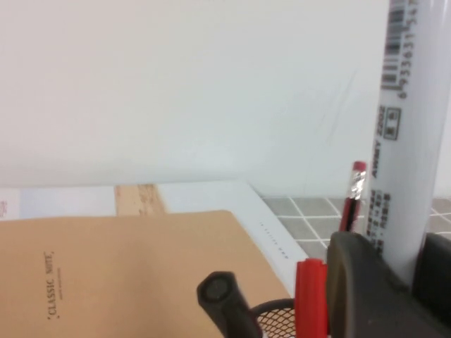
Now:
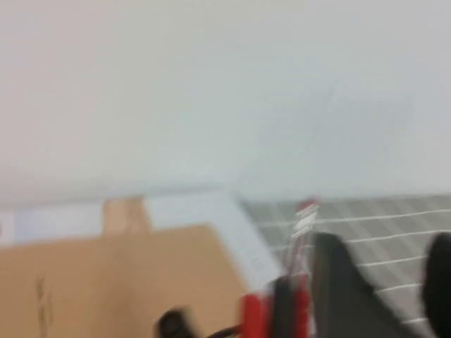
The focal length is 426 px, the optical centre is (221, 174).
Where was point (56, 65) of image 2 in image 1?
[76, 27]
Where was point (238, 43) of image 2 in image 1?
[268, 14]
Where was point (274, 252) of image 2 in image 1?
[299, 243]
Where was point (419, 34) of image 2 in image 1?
out of view
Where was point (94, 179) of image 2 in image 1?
[106, 159]
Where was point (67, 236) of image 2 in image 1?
[77, 215]
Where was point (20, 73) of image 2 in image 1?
[36, 33]
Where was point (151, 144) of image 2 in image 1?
[170, 123]
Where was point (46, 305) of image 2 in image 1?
[56, 279]
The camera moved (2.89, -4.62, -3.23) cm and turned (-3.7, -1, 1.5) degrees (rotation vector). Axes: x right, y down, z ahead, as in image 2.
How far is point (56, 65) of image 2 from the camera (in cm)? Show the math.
Match in image 1: (76, 27)
Lens distortion: small
With the camera's turn undone = (76, 27) rotated by (3.7, 1, -1.5) degrees = (77, 0)
Parallax in y = 0 - 65 = -65 px
Pixels from centre = 0 - 174 = -174 px
Depth = (focal length * move down - pixels from centre * move ahead) / parallax = (426 * (-4.62) - (-174) * (-3.23)) / (-65) = (-1968.12 - 562.02) / (-65) = -2530.14 / (-65) = 38.9 cm
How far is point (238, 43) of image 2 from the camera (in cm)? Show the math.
Match in image 1: (268, 14)
Lens distortion: small
With the camera's turn undone = (268, 14) rotated by (3.7, 1, -1.5) degrees = (272, -20)
Parallax in y = -20 - 43 = -63 px
Pixels from centre = -20 - 174 = -194 px
Depth = (focal length * move down - pixels from centre * move ahead) / parallax = (426 * (-4.62) - (-194) * (-3.23)) / (-63) = (-1968.12 - 626.62) / (-63) = -2594.74 / (-63) = 41.2 cm
